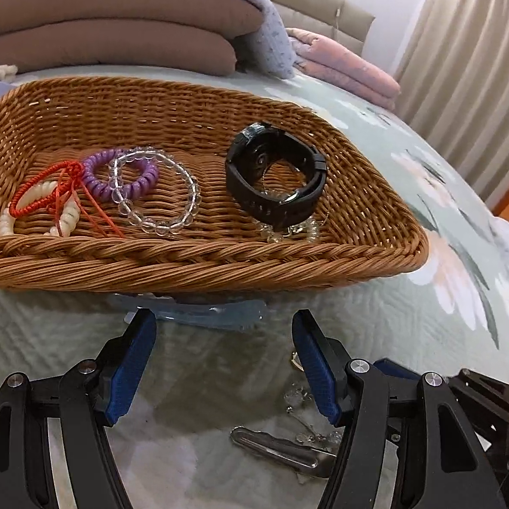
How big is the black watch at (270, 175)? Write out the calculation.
Real size ~ 6.1 cm
Edge pixels: (227, 152), (318, 201)
Apparent size = sqrt((318 - 227)**2 + (201 - 152)**2) = 103 px
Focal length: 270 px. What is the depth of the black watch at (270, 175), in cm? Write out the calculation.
Distance = focal length * real size / apparent size = 270 * 6.1 / 103 = 16.0 cm
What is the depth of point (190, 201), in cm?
15.6
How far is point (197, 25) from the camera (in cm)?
42.2
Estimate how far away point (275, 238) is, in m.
0.157
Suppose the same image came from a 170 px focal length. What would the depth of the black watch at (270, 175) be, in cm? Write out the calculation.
Distance = focal length * real size / apparent size = 170 * 6.1 / 103 = 10.1 cm
